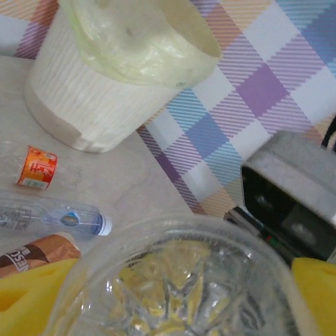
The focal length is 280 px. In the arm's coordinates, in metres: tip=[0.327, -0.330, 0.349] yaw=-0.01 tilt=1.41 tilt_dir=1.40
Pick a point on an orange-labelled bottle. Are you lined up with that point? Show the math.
Orange-labelled bottle: at (29, 164)
Where the gripper would land if lowered straight down: (126, 307)
Offset right in the image ≈ -0.056 m
Offset up in the image ≈ 0.255 m
Image right, in the arm's axes = (cos(yaw), sin(yaw)) = (cos(-0.01), sin(-0.01)) = (1.000, -0.010)
Image up, in the arm's axes = (-sin(yaw), cos(yaw)) = (0.010, 1.000)
Move = offset right × image right + offset up × image up = -0.056 × (1.000, -0.010) + 0.255 × (0.010, 1.000) = (-0.053, 0.256) m
Target = tip + move = (0.327, -0.330) + (-0.053, 0.256) = (0.274, -0.074) m
Distance to move = √((-0.053)² + 0.256²) = 0.261 m
Lined up (within 0.02 m)? 0.261 ≥ 0.02, so no
